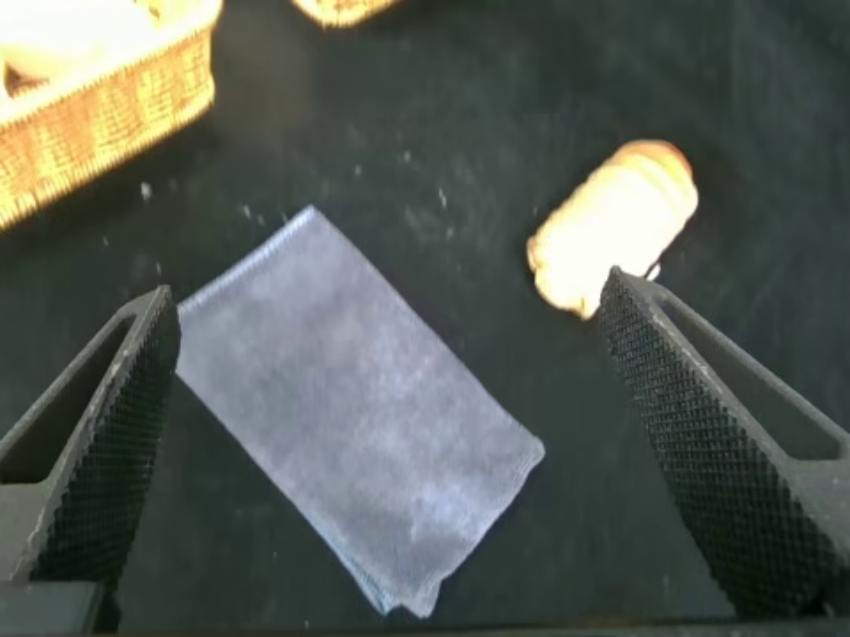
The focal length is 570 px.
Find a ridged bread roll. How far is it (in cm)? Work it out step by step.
Location: (611, 229)
Endpoints: (576, 189), (653, 266)
Apparent size = √((653 − 576)² + (266 − 189)²) = 109 px
Physical size ≈ 6.5 cm
Distance = focal length × physical size / apparent size = 570 × 6.5 / 109 = 34.0 cm
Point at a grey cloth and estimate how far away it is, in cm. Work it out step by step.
Location: (360, 414)
Endpoints: (221, 276), (475, 543)
Apparent size = √((475 − 221)² + (543 − 276)²) = 369 px
Physical size ≈ 17.9 cm
Distance = focal length × physical size / apparent size = 570 × 17.9 / 369 = 27.7 cm
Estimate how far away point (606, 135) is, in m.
0.412
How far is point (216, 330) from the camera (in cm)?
28.3
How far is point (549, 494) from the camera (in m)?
0.292
